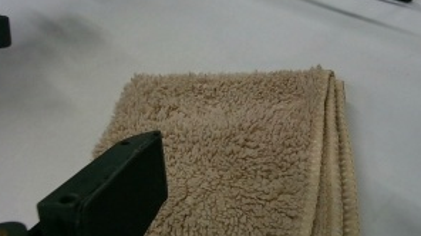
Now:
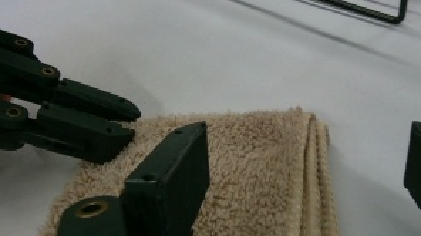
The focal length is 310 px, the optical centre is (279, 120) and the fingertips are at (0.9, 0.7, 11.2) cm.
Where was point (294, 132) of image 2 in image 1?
[316, 86]
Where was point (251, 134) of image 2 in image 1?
[277, 89]
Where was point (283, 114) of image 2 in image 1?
[306, 72]
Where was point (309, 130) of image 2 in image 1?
[329, 84]
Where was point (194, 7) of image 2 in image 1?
out of view
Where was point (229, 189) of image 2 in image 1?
[257, 133]
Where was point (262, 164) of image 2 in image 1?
[287, 114]
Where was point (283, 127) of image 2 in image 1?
[306, 83]
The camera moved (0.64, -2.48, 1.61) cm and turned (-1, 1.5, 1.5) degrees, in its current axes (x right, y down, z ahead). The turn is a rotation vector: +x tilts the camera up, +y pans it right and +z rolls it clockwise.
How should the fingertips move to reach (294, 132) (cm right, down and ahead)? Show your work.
In image 1: (316, 86)
Lens distortion: small
Corrected for the turn = (316, 86) rotated by (1, -1.5, -1.5) degrees = (307, 80)
Parallax in y = 80 − 132 = -52 px
Pixels from centre = 80 − 120 = -40 px
Depth = (focal length × move down − pixels from centre × move ahead) / parallax = (310 × (-2.48) − (-40) × 1.61) / (-52) = (-768.8 − (-64.4)) / (-52) = -704.4 / (-52) = 13.5 cm
Right of the camera = (x − centre x) × depth / focal length = (294 − 279) × 13.5 / 310 = 0.7 cm
Down from the camera = (y − centre y) × depth / focal length = (132 − 120) × 13.5 / 310 = 0.5 cm
Offset = (right, down, depth) − fingertips = (0.7, 0.5, 13.5) − (0.9, 0.7, 11.2) = (-0.2, -0.2, 2.3) cm
Between the fingers? no
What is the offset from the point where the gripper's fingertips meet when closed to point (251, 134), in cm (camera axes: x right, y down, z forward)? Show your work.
In image 1: (277, 89)
Lens distortion: small
Corrected for the turn = (277, 89) rotated by (1, -1.5, -1.5) degrees = (268, 84)
Parallax in y = 84 − 134 = -50 px
Pixels from centre = 84 − 120 = -36 px
Depth = (focal length × move down − pixels from centre × move ahead) / parallax = (310 × (-2.48) − (-36) × 1.61) / (-50) = (-768.8 − (-57.96)) / (-50) = -710.84 / (-50) = 14.2 cm
Right of the camera = (x − centre x) × depth / focal length = (251 − 279) × 14.2 / 310 = -1.3 cm
Down from the camera = (y − centre y) × depth / focal length = (134 − 120) × 14.2 / 310 = 0.6 cm
Offset = (right, down, depth) − fingertips = (-1.3, 0.6, 14.2) − (0.9, 0.7, 11.2) = (-2.2, -0.1, 3.0) cm
Between the fingers? no
